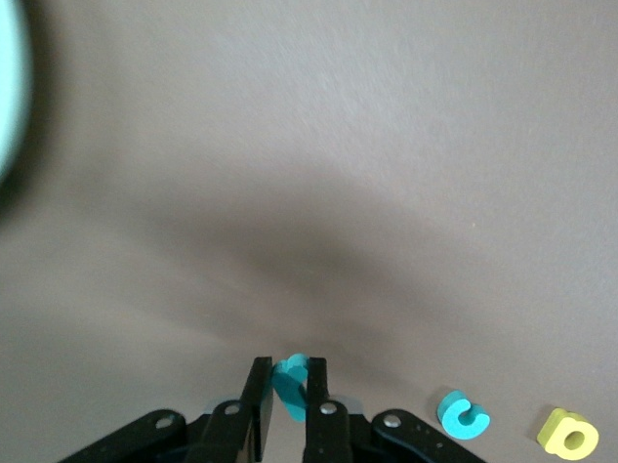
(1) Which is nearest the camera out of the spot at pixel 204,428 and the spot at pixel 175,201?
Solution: the spot at pixel 204,428
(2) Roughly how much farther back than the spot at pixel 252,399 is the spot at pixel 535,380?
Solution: 7.4 cm
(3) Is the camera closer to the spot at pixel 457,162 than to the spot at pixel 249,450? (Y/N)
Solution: N
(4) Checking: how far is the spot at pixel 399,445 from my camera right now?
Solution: 9.8 cm
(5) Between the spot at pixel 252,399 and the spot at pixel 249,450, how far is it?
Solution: 1.5 cm
